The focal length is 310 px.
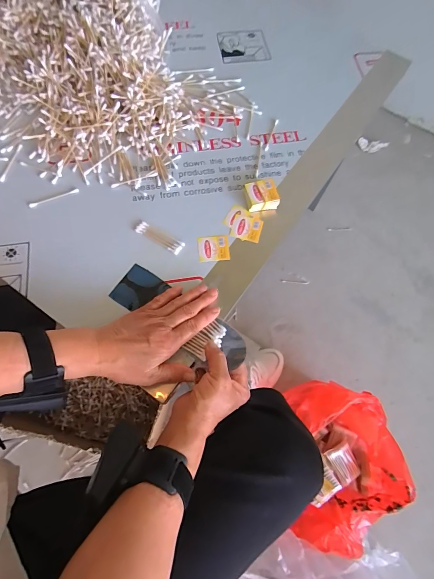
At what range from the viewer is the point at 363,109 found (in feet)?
1.768

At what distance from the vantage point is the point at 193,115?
0.538 meters

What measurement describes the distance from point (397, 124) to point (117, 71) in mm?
1107

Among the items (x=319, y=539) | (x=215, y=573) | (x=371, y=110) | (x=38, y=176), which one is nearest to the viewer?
(x=215, y=573)

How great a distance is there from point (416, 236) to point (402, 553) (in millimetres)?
844

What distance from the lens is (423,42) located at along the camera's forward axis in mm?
1000

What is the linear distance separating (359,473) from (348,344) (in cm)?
32.5

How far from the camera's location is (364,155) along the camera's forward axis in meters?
1.104

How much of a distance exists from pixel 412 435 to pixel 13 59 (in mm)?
1182

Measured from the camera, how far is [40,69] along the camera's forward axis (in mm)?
498

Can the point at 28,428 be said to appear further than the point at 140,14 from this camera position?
Yes

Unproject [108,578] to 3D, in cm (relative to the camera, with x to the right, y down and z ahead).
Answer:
(-7.8, 20.7, 22.5)

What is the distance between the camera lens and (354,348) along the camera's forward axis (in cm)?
88.6

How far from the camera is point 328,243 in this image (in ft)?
3.267

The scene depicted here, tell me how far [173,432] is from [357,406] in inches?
19.22

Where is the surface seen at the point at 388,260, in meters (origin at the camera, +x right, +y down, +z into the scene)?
(0.532, -0.090, 0.976)

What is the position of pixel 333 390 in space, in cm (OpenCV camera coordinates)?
(24.3, 21.1, 65.8)

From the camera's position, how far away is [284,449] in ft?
1.162

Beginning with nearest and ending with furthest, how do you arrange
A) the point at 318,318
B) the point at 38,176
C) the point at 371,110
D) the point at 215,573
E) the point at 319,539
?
the point at 215,573, the point at 38,176, the point at 371,110, the point at 319,539, the point at 318,318

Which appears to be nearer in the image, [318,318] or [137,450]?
[137,450]

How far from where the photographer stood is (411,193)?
1.059m

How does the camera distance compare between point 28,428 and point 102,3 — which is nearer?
point 102,3

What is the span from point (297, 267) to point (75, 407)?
2.312 ft
